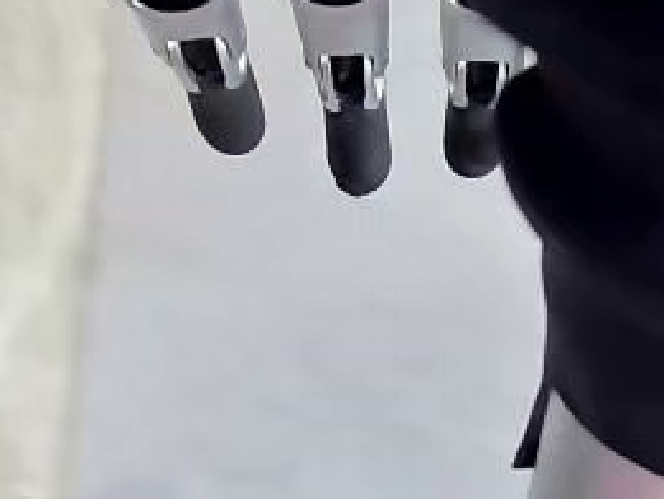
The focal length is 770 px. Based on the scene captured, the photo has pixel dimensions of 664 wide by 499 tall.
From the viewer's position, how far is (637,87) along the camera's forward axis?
0.06m

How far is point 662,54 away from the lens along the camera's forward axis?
0.173 feet

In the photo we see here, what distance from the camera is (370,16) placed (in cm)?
13.3

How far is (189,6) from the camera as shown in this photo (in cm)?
13.5

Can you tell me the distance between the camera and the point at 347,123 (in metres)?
0.16

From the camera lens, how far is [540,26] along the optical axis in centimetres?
6.3

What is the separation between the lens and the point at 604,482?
0.272 feet

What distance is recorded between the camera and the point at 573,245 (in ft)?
0.23

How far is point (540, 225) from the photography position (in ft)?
0.24

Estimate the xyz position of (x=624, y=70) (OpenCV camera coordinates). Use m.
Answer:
(0.022, -0.013, 0.056)
